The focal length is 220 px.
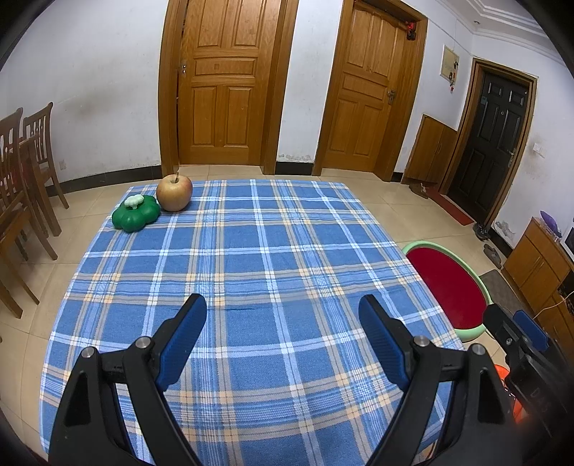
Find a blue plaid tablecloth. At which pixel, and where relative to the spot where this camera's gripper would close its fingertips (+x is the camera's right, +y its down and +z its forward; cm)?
(273, 257), offset (-1.6, -0.5, 18.1)

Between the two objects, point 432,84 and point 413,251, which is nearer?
point 413,251

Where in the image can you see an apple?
(174, 193)

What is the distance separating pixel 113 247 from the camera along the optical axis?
0.275m

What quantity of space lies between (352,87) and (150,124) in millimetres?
1823

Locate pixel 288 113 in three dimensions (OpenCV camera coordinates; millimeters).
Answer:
(37, -989, 1570)

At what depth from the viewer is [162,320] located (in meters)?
0.207

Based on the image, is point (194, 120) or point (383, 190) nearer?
point (194, 120)

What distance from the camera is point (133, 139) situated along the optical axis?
4.409ft

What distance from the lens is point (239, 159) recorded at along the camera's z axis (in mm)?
1948

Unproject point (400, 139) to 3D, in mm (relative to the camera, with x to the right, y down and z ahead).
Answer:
(1231, -1025, 1934)

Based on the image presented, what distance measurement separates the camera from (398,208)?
1.758m

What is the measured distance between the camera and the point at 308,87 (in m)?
1.448

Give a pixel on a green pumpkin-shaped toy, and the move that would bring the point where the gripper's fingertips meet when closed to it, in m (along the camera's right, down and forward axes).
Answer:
(135, 213), offset (-0.252, -0.075, 0.181)

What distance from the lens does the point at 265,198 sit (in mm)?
443

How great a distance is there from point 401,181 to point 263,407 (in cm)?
269.9

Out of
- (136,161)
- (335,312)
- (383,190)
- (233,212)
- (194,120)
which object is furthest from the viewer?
(383,190)

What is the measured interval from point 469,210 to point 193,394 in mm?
3103

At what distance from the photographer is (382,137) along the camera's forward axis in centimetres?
210.7

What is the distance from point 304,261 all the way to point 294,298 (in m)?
0.068
